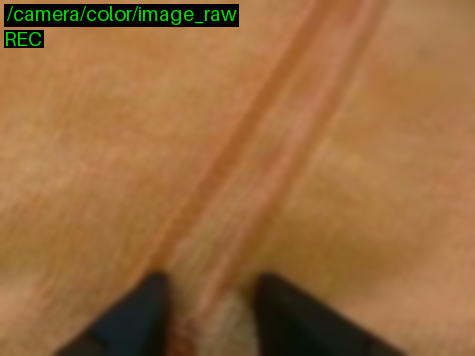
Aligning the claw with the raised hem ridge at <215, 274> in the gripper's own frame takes 0.0 inches to the right and 0.2 inches up.
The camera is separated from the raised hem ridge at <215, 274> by 4.2 inches.
